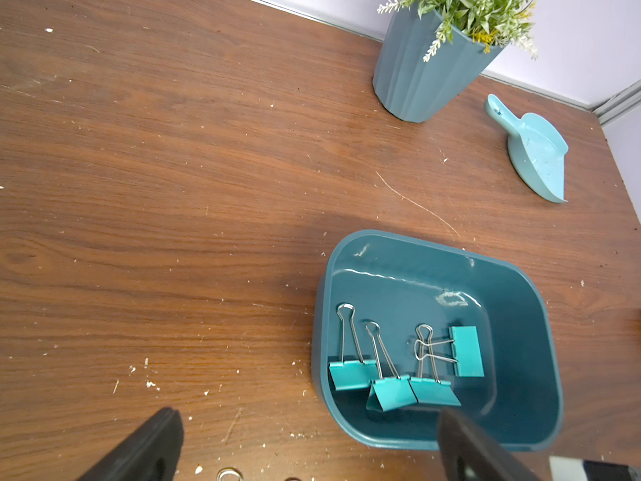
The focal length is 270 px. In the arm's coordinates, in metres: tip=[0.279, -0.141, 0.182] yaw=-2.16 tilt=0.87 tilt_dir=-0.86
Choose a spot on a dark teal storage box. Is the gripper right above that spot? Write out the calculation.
Dark teal storage box: at (408, 281)
Where the gripper would land: (249, 382)
Error right in the picture ~ 0.178 m
Error up in the picture ~ 0.101 m
Picture right, in the arm's axes = (cos(yaw), sin(yaw)) = (cos(-2.16), sin(-2.16)) = (-0.556, -0.831)
Picture up, in the arm's axes = (-sin(yaw), cos(yaw)) = (0.831, -0.556)
Move = error right * picture right + error up * picture up = 0.178 * (-0.556, -0.831) + 0.101 * (0.831, -0.556) = (-0.015, -0.204) m
Goal = tip + move = (0.279, -0.141) + (-0.015, -0.204) = (0.264, -0.345) m
Distance to move = sqrt((-0.015)**2 + (-0.204)**2) = 0.205 m
Lined up (within 0.02 m)? 0.205 >= 0.02, so no
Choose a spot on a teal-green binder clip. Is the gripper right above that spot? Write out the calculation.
Teal-green binder clip: at (432, 391)
Where the gripper would land: (249, 382)
Error right in the picture ~ 0.185 m
Error up in the picture ~ -0.010 m
Picture right, in the arm's axes = (cos(yaw), sin(yaw)) = (cos(-2.16), sin(-2.16)) = (-0.556, -0.831)
Picture up, in the arm's axes = (-sin(yaw), cos(yaw)) = (0.831, -0.556)
Move = error right * picture right + error up * picture up = 0.185 * (-0.556, -0.831) + (-0.010) * (0.831, -0.556) = (-0.111, -0.148) m
Goal = tip + move = (0.279, -0.141) + (-0.111, -0.148) = (0.168, -0.289) m
Distance to move = sqrt((-0.111)**2 + (-0.148)**2) = 0.185 m
Lined up (within 0.02 m)? 0.185 >= 0.02, so no
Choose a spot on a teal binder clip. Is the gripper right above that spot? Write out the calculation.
Teal binder clip: at (352, 374)
Where the gripper would land: (249, 382)
Error right in the picture ~ 0.096 m
Error up in the picture ~ 0.006 m
Picture right, in the arm's axes = (cos(yaw), sin(yaw)) = (cos(-2.16), sin(-2.16)) = (-0.556, -0.831)
Picture up, in the arm's axes = (-sin(yaw), cos(yaw)) = (0.831, -0.556)
Move = error right * picture right + error up * picture up = 0.096 * (-0.556, -0.831) + 0.006 * (0.831, -0.556) = (-0.048, -0.083) m
Goal = tip + move = (0.279, -0.141) + (-0.048, -0.083) = (0.231, -0.224) m
Distance to move = sqrt((-0.048)**2 + (-0.083)**2) = 0.096 m
Lined up (within 0.02 m)? 0.096 >= 0.02, so no
